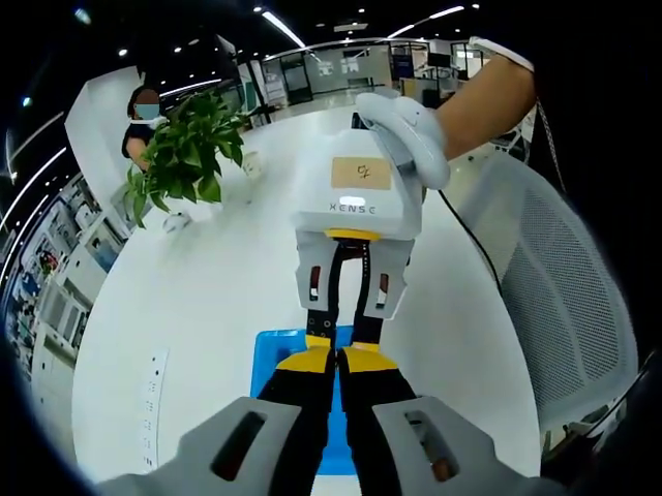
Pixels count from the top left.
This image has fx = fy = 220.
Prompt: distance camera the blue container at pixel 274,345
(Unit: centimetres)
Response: 25

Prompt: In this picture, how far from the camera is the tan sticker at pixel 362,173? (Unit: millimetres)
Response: 92

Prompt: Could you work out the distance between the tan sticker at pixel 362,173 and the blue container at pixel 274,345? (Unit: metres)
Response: 0.24

